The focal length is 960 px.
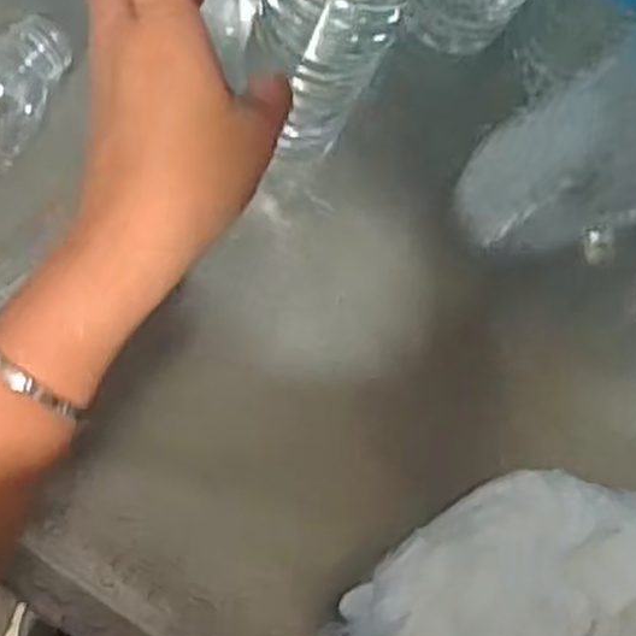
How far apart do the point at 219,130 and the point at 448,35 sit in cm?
24.4

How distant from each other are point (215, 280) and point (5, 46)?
0.510ft

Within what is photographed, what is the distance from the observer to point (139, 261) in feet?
1.117

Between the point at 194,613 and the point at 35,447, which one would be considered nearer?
the point at 35,447

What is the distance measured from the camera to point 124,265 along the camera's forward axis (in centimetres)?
33.9

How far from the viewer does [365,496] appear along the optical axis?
0.513m

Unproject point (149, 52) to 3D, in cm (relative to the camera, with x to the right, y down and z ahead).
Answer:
(-6.2, -9.6, 36.0)

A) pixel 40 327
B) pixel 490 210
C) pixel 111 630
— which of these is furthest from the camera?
pixel 490 210

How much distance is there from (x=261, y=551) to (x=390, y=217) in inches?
7.58

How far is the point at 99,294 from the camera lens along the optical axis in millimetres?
335

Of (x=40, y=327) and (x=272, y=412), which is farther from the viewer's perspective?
(x=272, y=412)

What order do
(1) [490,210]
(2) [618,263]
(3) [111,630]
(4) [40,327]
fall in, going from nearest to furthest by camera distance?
(4) [40,327], (3) [111,630], (1) [490,210], (2) [618,263]

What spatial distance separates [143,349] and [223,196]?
0.498ft

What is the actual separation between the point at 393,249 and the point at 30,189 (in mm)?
194

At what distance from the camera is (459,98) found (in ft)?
1.922

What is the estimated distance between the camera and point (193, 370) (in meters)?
0.488

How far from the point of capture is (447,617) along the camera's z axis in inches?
16.42

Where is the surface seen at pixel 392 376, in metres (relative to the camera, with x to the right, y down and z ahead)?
(0.039, 0.032, 0.527)

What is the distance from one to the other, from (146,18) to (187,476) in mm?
221

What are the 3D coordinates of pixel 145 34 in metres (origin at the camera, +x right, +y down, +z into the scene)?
(-0.065, -0.103, 0.363)

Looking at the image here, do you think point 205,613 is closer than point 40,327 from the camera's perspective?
No

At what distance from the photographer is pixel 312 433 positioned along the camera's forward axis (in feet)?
1.653

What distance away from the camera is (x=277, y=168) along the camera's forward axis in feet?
1.703
